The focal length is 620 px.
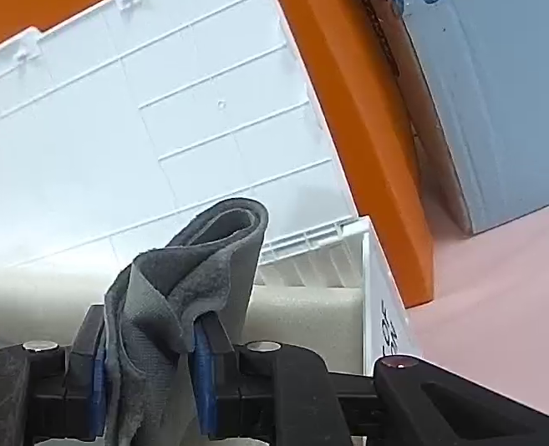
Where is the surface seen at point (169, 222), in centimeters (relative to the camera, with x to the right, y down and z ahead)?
(-3.7, 0.0, 21.9)

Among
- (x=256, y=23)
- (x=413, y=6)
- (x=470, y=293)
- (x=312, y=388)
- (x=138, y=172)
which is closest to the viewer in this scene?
(x=312, y=388)

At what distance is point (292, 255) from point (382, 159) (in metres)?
0.068

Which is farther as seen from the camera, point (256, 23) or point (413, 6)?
point (413, 6)

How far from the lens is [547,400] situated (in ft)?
0.731

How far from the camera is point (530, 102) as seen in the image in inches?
10.83

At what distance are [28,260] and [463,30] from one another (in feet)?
0.684

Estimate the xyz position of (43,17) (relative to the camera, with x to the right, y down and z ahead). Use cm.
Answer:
(-8.8, -8.0, 22.1)

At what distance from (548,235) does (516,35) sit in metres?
0.098

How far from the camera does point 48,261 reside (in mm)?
236

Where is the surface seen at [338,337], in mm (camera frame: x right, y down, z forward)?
(22, 37, 201)

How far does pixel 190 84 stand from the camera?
206mm

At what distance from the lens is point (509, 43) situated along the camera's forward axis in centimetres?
25.9

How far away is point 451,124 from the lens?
0.921 ft

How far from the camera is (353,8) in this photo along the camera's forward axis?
27.2 cm

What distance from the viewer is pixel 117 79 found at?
0.212 m

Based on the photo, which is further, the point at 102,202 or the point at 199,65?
the point at 102,202

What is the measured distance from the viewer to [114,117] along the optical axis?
0.216m

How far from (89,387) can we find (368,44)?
22.5 cm

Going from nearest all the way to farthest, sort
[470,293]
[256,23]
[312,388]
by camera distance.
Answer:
[312,388], [256,23], [470,293]

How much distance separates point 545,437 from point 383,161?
18.6 cm

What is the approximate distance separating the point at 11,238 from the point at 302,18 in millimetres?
144

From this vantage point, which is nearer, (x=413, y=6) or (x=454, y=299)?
(x=413, y=6)
